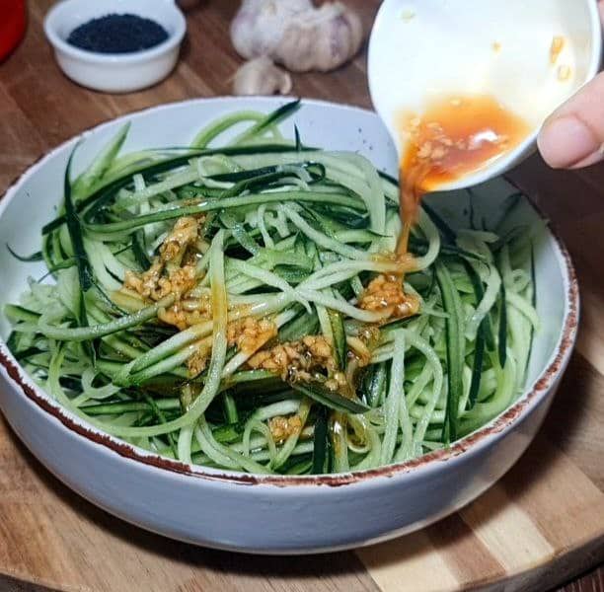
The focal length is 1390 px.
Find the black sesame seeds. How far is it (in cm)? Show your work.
Pixel: (117, 35)
Endpoints: (67, 37), (167, 32)
Apparent size = √((167 - 67)² + (37 - 32)²) = 100 px
True size ≈ 4.8 cm
Distance = focal length × true size / apparent size = 1390 × 4.8 / 100 = 66.7 cm
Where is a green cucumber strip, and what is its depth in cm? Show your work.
Pixel: (452, 348)
Endpoints: (440, 261), (456, 439)
Apparent size = √((456 - 440)² + (439 - 261)²) = 179 px
True size ≈ 5.9 cm
Distance = focal length × true size / apparent size = 1390 × 5.9 / 179 = 45.8 cm
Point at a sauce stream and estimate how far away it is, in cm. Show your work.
Pixel: (450, 148)
Endpoints: (397, 249), (497, 103)
Apparent size = √((497 - 397)² + (249 - 103)²) = 177 px
True size ≈ 5.7 cm
Distance = focal length × true size / apparent size = 1390 × 5.7 / 177 = 44.8 cm
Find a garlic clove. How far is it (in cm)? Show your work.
Pixel: (262, 78)
Endpoints: (233, 78), (290, 79)
Apparent size = √((290 - 233)² + (79 - 78)²) = 57 px
True size ≈ 2.6 cm
Distance = focal length × true size / apparent size = 1390 × 2.6 / 57 = 63.4 cm
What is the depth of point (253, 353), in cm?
42.7
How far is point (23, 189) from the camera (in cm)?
48.7
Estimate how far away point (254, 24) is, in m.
0.66
